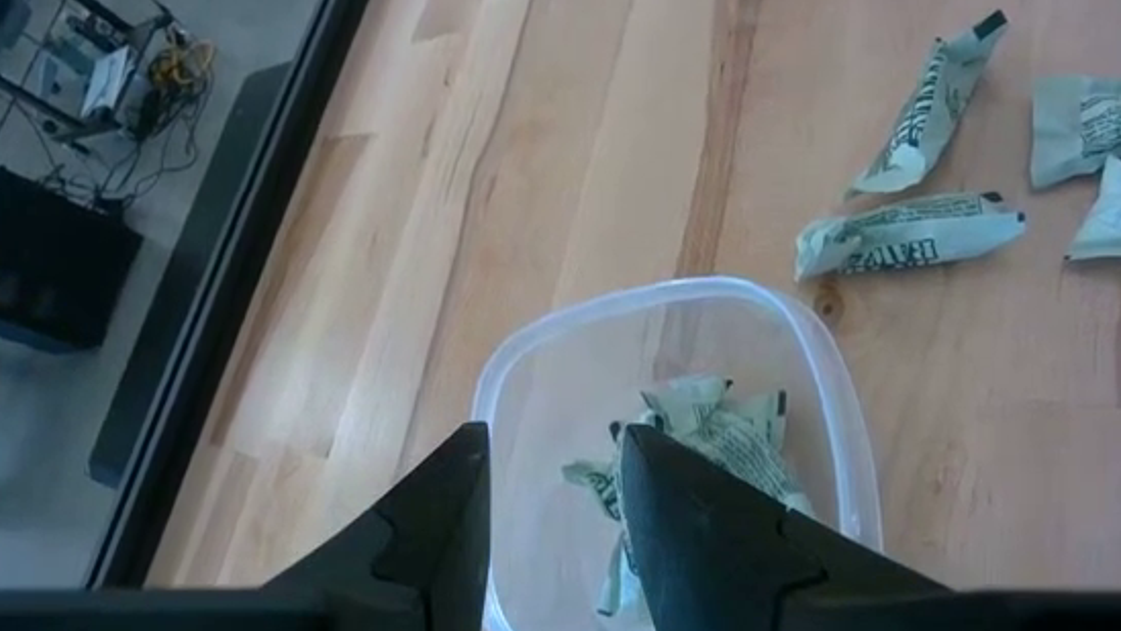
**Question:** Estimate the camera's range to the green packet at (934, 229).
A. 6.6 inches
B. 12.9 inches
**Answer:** A.

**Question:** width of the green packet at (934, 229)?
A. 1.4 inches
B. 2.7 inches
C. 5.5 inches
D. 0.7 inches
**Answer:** D.

